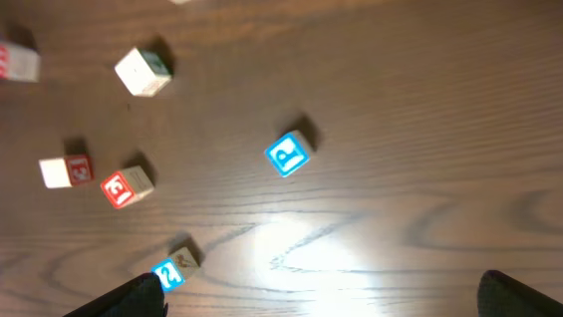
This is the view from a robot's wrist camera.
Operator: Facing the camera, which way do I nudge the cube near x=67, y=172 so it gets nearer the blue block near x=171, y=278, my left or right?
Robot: left
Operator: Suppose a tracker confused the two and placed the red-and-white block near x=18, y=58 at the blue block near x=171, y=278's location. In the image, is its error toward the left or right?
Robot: right
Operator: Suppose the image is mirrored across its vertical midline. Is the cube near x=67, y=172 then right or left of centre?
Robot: right
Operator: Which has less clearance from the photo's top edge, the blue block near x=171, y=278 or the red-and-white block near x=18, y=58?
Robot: the red-and-white block
